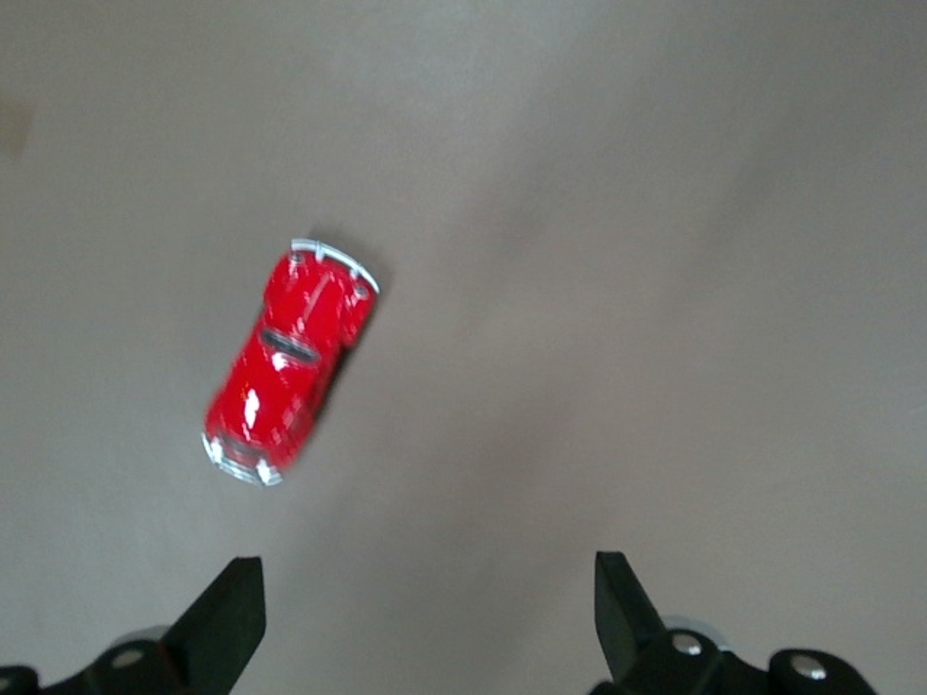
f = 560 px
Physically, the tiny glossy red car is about 12.1 cm in length.
